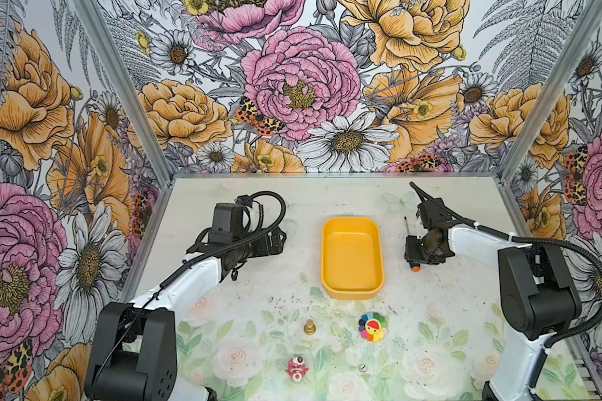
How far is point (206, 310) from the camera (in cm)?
93.1
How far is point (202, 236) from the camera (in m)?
0.718
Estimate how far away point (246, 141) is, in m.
1.175
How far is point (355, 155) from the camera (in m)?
1.218
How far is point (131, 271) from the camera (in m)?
1.054
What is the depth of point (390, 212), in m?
1.153
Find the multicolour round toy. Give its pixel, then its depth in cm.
(372, 327), 88.3 cm
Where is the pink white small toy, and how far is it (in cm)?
(296, 369), 78.8 cm
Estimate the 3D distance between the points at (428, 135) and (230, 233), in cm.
74.9
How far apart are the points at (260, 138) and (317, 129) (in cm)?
19.2
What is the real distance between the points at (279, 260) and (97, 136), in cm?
56.9
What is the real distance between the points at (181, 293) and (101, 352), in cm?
11.6
